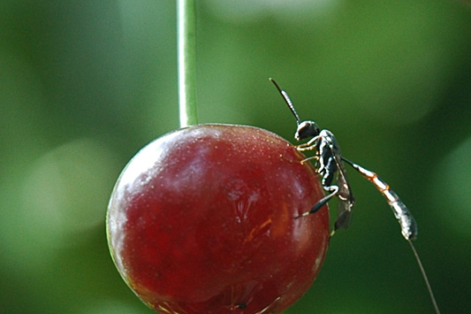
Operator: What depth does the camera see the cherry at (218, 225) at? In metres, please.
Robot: Estimated at 0.082 metres.
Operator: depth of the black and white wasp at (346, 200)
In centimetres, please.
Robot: Somewhere near 9.3 centimetres.
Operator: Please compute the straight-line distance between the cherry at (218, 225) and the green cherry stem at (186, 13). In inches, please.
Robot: roughly 0.6 inches
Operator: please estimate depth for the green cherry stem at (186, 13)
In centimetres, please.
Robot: The camera is 8.7 centimetres from the green cherry stem at (186, 13).
